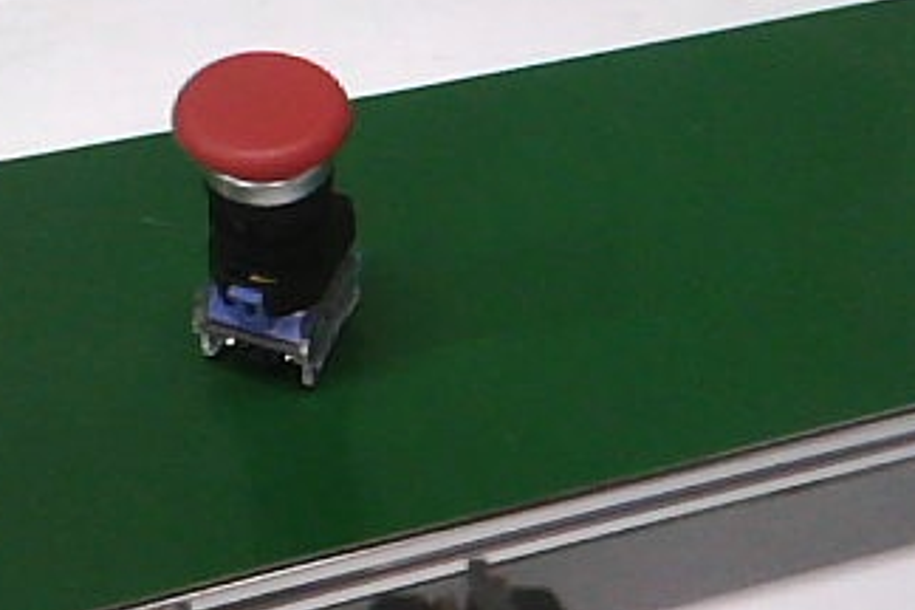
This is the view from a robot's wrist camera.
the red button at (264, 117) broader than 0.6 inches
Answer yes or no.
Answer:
yes
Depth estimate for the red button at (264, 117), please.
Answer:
The red button at (264, 117) sits about 0.28 metres away.
